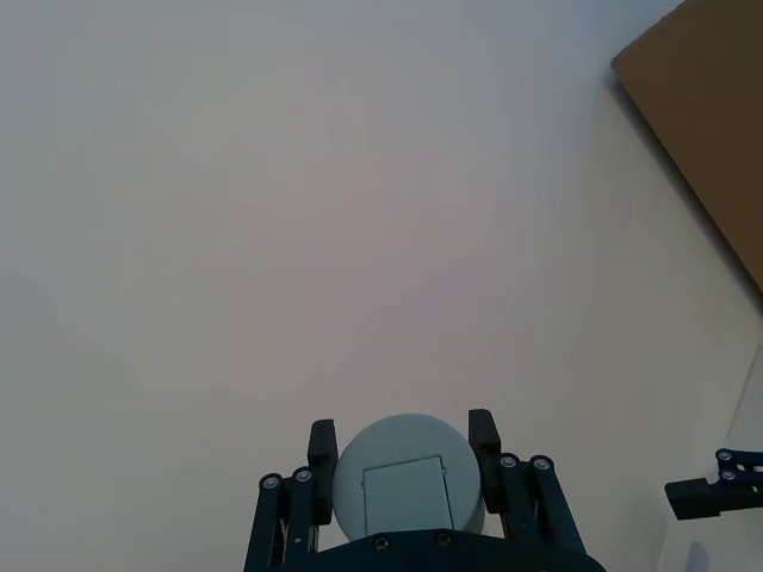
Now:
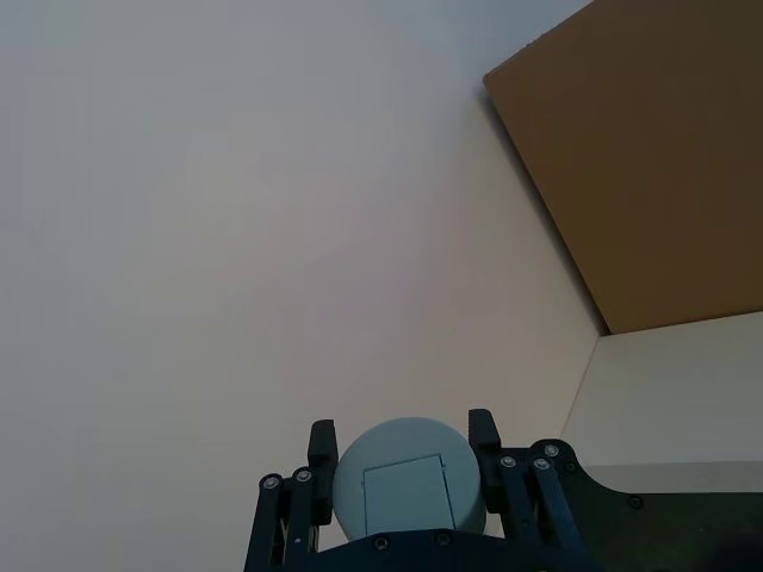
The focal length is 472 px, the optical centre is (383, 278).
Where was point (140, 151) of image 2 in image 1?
[307, 184]
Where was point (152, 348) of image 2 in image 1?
[330, 356]
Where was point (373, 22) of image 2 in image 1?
[495, 27]
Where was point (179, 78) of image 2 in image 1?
[332, 114]
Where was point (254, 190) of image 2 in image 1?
[401, 206]
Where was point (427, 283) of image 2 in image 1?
[568, 280]
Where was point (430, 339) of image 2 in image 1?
[577, 337]
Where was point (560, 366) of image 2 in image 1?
[722, 361]
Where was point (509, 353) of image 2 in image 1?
[662, 348]
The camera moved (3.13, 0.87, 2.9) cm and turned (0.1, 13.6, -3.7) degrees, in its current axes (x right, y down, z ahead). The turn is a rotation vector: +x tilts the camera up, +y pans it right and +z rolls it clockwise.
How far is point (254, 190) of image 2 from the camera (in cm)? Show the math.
Match in image 1: (401, 206)
Lens distortion: small
Without the rotation = (401, 206) rotated by (-0.1, -13.6, 3.7) degrees = (293, 203)
Shift in x = 293 − 254 = 39 px
Pixels from centre = 293 − 383 = -90 px
Depth = (focal length × move right − pixels from centre × move ahead) / shift = (472 × 3.13 − (-90) × 2.9) / 39 = (1477.36 − (-261)) / 39 = 1738.36 / 39 = 44.6 cm
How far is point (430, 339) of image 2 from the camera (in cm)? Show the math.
Match in image 1: (577, 337)
Lens distortion: small
Without the rotation = (577, 337) rotated by (-0.1, -13.6, 3.7) degrees = (452, 342)
Shift in x = 452 − 430 = 22 px
Pixels from centre = 452 − 383 = 69 px
Depth = (focal length × move right − pixels from centre × move ahead) / shift = (472 × 3.13 − 69 × 2.9) / 22 = (1477.36 − 200.1) / 22 = 1277.26 / 22 = 58.1 cm
